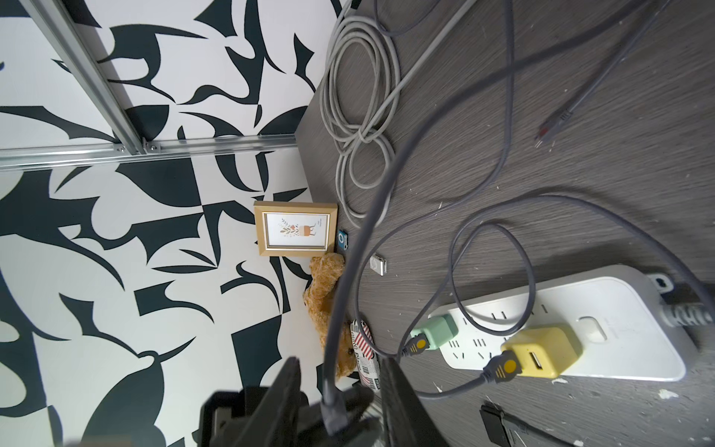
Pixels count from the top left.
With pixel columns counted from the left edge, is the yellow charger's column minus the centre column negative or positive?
positive
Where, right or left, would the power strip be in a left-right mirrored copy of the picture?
left
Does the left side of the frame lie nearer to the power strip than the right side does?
no
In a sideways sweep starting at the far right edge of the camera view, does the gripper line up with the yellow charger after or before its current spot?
before
